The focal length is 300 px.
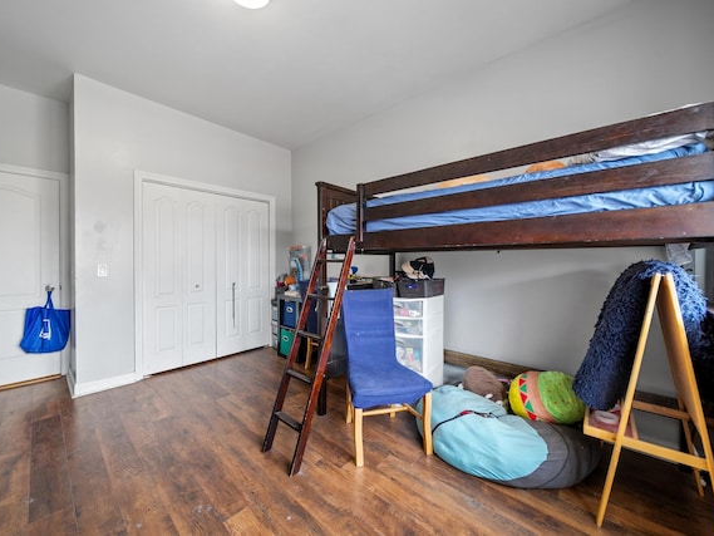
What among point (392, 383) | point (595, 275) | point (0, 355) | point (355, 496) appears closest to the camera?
point (355, 496)

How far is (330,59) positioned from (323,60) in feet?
0.22

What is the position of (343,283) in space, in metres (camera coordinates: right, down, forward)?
(-0.10, 0.10, 1.97)

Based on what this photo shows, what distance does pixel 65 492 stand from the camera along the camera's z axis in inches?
58.0

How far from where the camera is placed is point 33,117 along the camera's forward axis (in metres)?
2.78

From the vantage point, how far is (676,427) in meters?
1.98

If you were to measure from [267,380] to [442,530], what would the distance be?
2043mm

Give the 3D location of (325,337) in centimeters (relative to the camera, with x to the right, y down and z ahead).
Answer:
(-20, 43, 186)

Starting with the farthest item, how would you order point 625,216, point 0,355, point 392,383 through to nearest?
point 0,355, point 392,383, point 625,216

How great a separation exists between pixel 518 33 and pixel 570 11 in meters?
0.30

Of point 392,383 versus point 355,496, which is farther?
point 392,383

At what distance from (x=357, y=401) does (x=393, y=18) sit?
252 centimetres

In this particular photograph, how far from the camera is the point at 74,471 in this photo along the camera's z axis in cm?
163

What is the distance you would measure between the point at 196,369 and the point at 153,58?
3.00 meters

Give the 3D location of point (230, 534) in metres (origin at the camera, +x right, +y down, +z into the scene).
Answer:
(-0.56, 1.17, 1.29)

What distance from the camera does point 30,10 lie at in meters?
1.88

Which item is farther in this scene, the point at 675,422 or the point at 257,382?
the point at 257,382

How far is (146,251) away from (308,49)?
2.48 m

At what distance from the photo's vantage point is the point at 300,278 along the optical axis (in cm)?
399

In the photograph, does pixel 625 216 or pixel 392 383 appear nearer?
pixel 625 216

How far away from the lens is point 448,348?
9.35 feet

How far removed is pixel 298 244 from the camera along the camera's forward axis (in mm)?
4316

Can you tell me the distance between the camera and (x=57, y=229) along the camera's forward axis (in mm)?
2942
